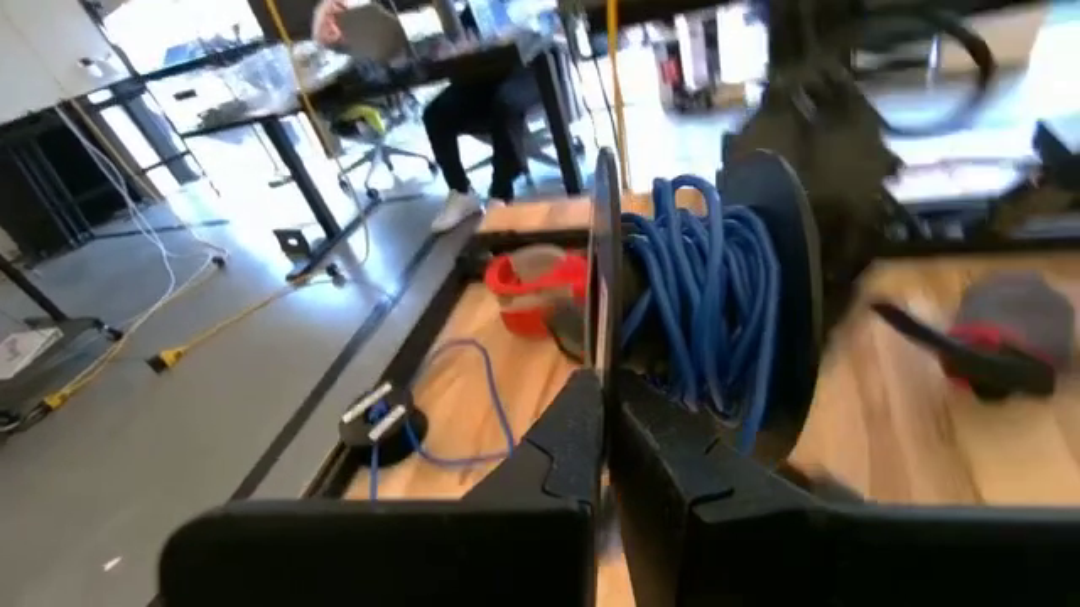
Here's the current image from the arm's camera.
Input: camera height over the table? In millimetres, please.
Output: 347 mm
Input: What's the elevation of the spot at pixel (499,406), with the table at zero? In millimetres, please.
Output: 0 mm
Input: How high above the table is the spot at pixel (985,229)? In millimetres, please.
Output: 22 mm
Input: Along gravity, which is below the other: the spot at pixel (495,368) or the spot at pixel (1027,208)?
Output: the spot at pixel (495,368)
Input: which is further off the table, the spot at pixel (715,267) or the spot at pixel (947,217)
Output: the spot at pixel (715,267)
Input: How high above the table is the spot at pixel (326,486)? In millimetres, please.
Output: 20 mm
